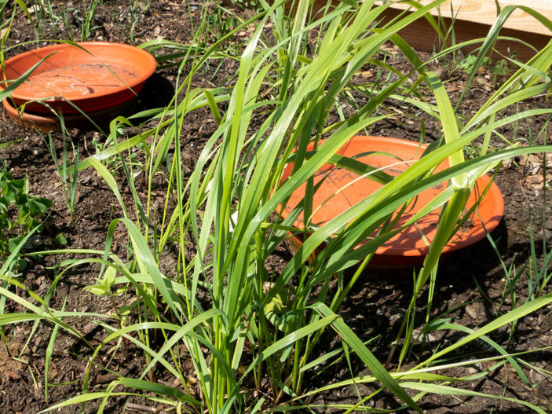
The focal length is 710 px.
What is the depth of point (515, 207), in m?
0.86
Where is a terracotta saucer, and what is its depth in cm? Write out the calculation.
Location: (360, 188)
Edge pixels: (283, 177), (498, 223)
Apparent span = √((498 - 283)² + (223 - 177)²) = 220 px
Actual span ≈ 25.1 cm
Depth = focal length × actual span / apparent span = 710 × 25.1 / 220 = 81.0 cm
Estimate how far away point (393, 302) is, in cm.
75.0
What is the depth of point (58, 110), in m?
1.00
